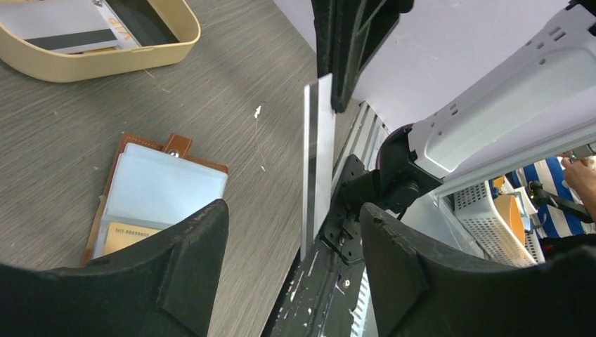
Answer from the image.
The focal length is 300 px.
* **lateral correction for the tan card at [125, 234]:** Left by 0.132 m
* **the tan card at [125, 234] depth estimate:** 0.235 m
